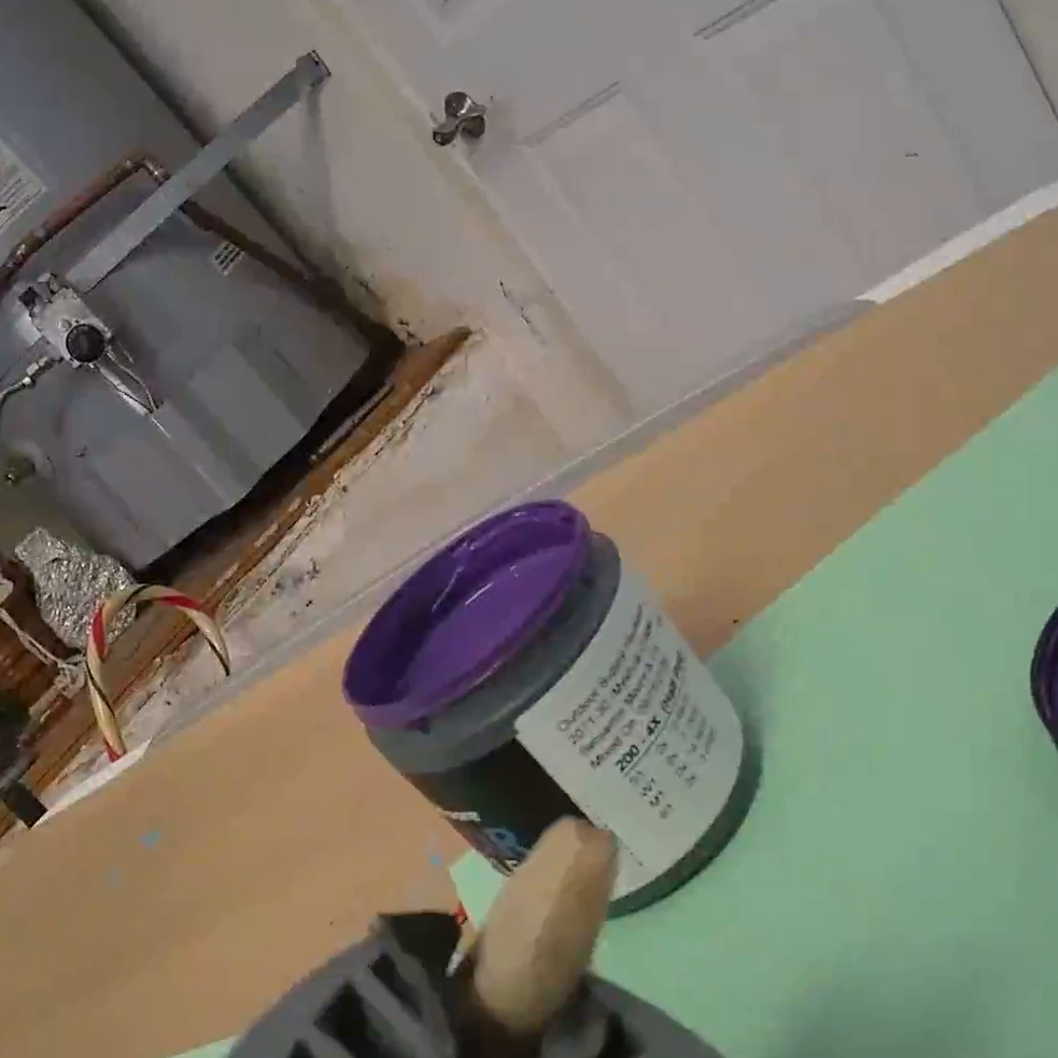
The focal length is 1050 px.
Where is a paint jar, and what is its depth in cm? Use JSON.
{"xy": [524, 680], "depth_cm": 21.3}
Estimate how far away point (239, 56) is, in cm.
157.5
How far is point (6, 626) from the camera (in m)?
1.63
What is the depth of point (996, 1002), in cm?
17.3
